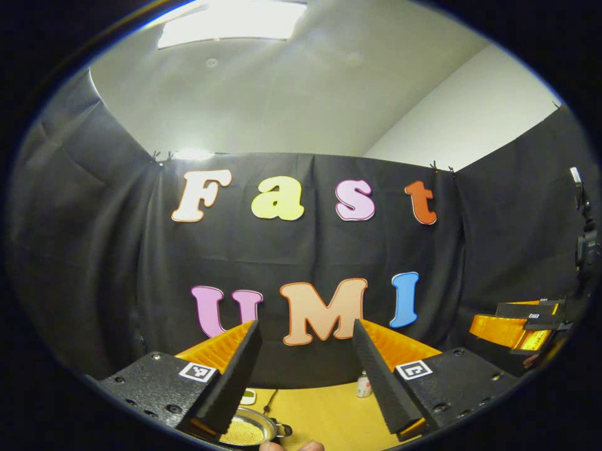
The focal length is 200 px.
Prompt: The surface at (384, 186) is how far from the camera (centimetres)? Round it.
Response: 92 cm

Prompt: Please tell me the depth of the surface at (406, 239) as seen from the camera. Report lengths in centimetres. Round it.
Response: 82 cm

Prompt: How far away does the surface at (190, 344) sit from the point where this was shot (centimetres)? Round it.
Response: 63 cm

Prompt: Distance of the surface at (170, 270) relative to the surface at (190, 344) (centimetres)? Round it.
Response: 39 cm

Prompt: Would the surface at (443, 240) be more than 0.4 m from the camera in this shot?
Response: yes

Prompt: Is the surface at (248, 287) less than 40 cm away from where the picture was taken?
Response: no

